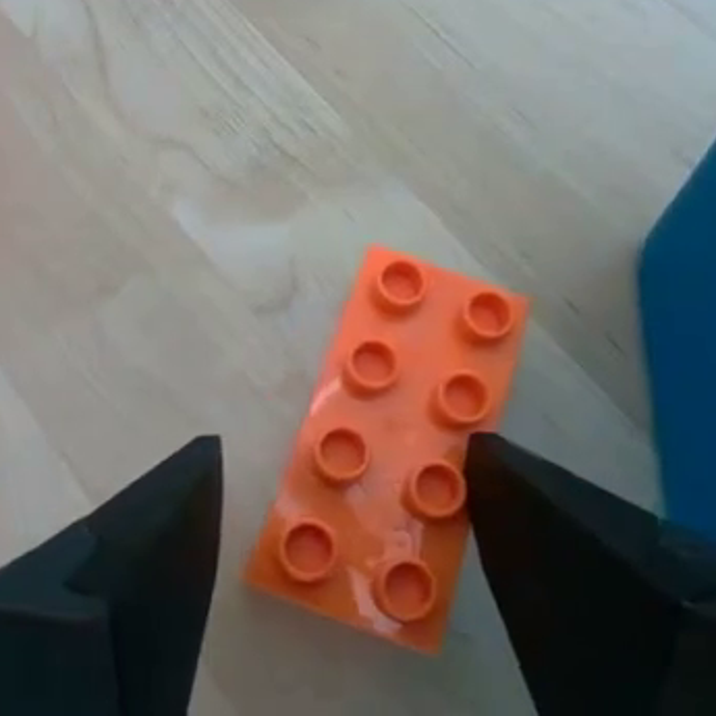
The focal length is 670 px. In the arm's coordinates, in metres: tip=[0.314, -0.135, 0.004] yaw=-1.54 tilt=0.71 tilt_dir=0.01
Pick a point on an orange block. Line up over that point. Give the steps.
Orange block: at (397, 451)
Where the gripper would land: (344, 461)
Gap right in the picture: about 0.008 m
Gap up in the picture: about 0.001 m
Picture right, in the arm's axes = (cos(yaw), sin(yaw)) = (cos(-1.54), sin(-1.54)) = (0.031, -1.000)
Picture up, in the arm's axes = (-sin(yaw), cos(yaw)) = (1.000, 0.031)
Move = gap right * picture right + gap up * picture up = 0.008 * (0.031, -1.000) + 0.001 * (1.000, 0.031) = (0.001, -0.008) m
Goal = tip + move = (0.314, -0.135) + (0.001, -0.008) = (0.315, -0.143) m
Distance to move = sqrt(0.001^2 + (-0.008)^2) = 0.008 m
Lined up before moving (within 0.02 m)? 0.008 < 0.02, so yes
